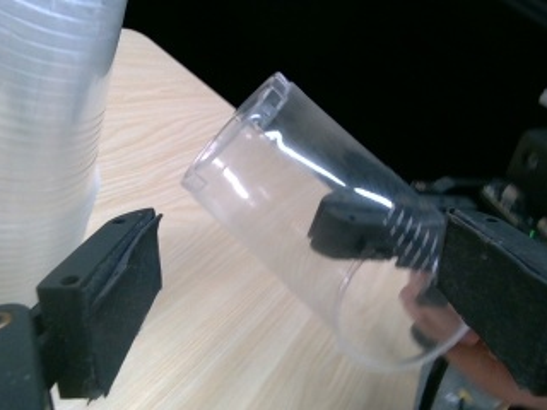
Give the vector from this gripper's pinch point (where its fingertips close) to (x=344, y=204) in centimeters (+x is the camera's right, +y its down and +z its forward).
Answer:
(1.5, -0.8, 0.2)

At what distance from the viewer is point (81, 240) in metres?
0.181

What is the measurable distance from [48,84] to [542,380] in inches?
5.87

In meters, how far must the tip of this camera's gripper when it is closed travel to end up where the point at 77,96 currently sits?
0.088

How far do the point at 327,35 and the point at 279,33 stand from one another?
135 millimetres

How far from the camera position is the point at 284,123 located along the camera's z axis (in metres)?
0.111

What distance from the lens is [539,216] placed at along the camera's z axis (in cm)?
18.1

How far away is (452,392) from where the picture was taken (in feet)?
4.409

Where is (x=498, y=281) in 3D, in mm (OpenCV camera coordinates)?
(46, 16, 76)

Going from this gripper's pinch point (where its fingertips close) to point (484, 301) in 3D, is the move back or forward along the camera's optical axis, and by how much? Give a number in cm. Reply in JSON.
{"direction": "back", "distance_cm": 3.4}

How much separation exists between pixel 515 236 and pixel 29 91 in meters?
0.141

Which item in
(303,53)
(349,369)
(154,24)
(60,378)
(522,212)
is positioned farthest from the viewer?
(154,24)

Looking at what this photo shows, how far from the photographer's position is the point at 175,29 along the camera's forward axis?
1138 millimetres

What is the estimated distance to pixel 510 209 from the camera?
0.188 m

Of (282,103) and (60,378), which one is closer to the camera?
(60,378)

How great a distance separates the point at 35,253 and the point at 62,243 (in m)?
0.012

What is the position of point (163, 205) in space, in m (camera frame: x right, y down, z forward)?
(-0.097, 0.001, 0.324)

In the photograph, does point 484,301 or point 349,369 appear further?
point 349,369

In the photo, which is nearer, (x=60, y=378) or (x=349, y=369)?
(x=60, y=378)

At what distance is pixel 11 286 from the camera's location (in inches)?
6.24

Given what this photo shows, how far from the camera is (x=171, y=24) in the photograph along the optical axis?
3.734 ft

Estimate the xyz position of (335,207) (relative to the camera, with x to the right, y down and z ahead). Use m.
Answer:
(0.019, 0.001, 0.115)

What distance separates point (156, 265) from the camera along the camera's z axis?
0.095 m

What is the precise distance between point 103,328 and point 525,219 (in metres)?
0.195

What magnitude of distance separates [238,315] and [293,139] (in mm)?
201

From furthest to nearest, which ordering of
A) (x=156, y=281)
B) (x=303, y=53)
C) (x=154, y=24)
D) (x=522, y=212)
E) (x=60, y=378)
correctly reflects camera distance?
(x=154, y=24) → (x=303, y=53) → (x=522, y=212) → (x=156, y=281) → (x=60, y=378)

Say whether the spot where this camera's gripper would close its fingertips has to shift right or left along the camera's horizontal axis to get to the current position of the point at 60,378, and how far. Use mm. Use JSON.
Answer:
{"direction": "left", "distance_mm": 46}
